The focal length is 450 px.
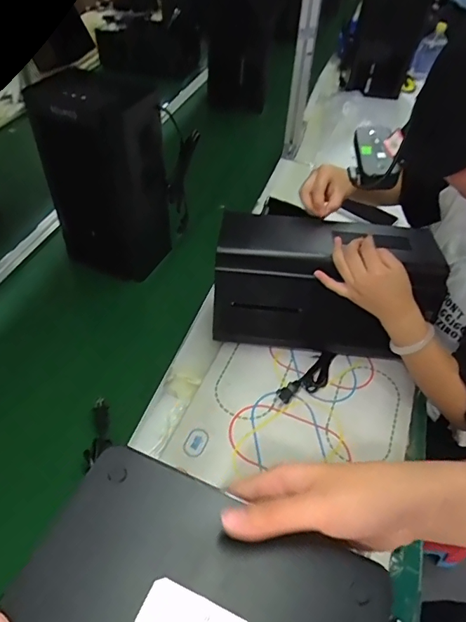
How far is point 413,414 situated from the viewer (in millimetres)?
749

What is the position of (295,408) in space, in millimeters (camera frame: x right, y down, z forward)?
(100, 157, 734)

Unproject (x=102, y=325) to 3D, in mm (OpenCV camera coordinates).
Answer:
(-291, 32, 1015)

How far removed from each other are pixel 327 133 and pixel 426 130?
75.3 centimetres

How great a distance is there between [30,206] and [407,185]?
3.933 ft

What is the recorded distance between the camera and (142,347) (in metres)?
1.019

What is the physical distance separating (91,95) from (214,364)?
47.9cm

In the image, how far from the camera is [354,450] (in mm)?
694

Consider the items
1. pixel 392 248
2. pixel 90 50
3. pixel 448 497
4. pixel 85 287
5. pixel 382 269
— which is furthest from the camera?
pixel 90 50

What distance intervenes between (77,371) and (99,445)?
403 millimetres

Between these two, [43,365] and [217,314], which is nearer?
[217,314]

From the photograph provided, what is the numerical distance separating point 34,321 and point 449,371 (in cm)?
83.5

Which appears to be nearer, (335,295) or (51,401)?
(335,295)

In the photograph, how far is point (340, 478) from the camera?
0.276m

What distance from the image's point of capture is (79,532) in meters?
0.268

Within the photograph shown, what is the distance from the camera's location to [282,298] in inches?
28.18

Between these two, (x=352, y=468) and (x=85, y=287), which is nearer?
(x=352, y=468)

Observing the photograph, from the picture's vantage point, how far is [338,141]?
133.6cm

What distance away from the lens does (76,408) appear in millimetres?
1033

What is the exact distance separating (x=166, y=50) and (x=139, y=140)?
1.109 metres

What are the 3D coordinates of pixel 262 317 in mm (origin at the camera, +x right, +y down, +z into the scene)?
(49, 11, 750)

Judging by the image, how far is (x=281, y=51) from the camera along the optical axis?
1.504m

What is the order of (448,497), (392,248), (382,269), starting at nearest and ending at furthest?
1. (448,497)
2. (382,269)
3. (392,248)
